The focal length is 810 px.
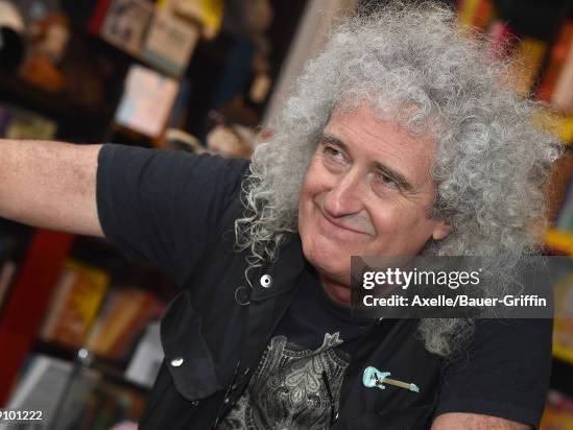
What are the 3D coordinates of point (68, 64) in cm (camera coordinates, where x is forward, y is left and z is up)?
(268, 72, 50)

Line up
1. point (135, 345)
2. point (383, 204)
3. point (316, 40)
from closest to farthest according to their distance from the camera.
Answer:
1. point (383, 204)
2. point (316, 40)
3. point (135, 345)

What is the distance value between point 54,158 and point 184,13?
1.68 metres

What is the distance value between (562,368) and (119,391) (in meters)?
1.79

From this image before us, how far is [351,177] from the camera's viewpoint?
142 centimetres

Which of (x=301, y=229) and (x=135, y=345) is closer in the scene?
(x=301, y=229)

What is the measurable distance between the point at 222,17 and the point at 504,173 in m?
2.00

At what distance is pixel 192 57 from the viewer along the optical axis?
10.9 ft

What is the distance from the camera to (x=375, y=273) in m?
1.49

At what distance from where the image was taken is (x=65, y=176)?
145cm

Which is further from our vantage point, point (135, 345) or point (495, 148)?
point (135, 345)

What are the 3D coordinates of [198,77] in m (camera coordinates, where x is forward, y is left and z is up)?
(3.33, 0.36, 0.57)

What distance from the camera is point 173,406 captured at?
1.54 metres

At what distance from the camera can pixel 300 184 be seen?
162 cm

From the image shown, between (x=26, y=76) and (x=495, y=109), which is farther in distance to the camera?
(x=26, y=76)

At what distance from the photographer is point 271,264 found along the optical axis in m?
1.58

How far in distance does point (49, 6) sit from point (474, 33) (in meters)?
1.54

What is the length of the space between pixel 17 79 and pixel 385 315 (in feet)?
4.91

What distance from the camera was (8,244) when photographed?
8.76 feet

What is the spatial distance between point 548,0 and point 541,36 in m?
0.16

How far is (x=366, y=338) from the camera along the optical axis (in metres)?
1.54

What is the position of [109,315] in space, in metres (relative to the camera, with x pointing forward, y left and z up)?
(2.97, 0.65, -0.37)

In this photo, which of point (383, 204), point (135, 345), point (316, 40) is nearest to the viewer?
point (383, 204)
